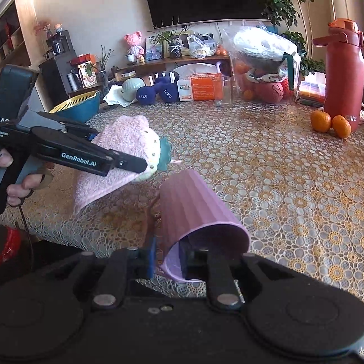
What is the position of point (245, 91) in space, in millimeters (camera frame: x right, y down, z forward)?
(187, -263, 543)

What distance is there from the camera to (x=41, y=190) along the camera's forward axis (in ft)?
1.145

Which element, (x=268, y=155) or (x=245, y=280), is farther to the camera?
(x=268, y=155)

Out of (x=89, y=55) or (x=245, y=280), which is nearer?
(x=245, y=280)

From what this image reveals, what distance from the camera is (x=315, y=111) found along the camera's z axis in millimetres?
365

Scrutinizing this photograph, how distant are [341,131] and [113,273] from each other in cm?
46.9

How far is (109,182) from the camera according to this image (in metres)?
0.210

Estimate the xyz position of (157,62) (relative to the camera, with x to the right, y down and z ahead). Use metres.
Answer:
(-0.216, -1.164, 1.768)

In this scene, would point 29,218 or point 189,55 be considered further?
point 189,55

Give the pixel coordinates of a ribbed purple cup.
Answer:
(194, 207)

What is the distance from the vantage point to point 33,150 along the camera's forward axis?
0.146 meters

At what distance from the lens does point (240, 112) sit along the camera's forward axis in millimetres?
479

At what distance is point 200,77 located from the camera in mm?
543

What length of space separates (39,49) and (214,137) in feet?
11.089

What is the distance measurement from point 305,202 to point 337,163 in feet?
0.435

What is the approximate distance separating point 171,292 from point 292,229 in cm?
15.1

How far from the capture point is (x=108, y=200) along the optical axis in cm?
29.8

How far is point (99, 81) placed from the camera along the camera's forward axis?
2.202m
